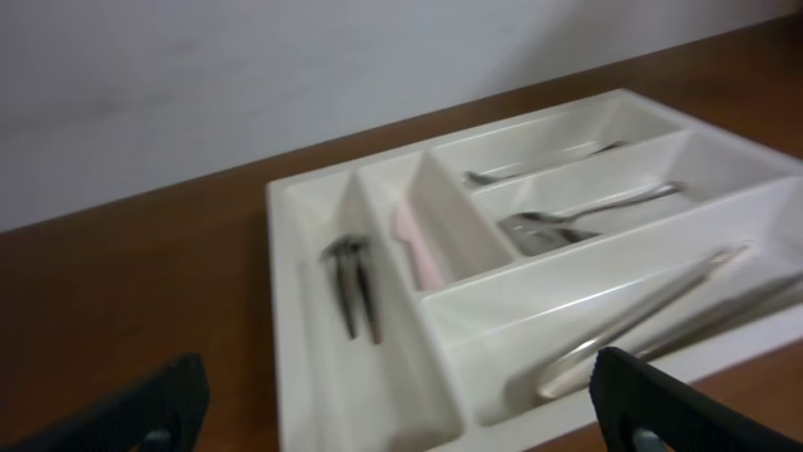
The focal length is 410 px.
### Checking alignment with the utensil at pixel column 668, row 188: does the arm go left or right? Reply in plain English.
Aligning the TCP with the utensil at pixel column 668, row 188 requires a shift to the right.

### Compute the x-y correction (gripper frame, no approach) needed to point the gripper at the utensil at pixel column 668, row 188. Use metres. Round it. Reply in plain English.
The in-plane displacement from the gripper axis to the utensil at pixel column 668, row 188 amounts to 0.27 metres right and 0.07 metres down.

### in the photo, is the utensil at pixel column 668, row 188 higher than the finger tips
Yes.

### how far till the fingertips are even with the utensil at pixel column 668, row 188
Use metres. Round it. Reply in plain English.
For the fingertips to be even with the utensil at pixel column 668, row 188, the arm must advance 0.31 metres.

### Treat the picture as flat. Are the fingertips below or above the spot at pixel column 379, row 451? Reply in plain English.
In the picture, the fingertips are above the spot at pixel column 379, row 451.

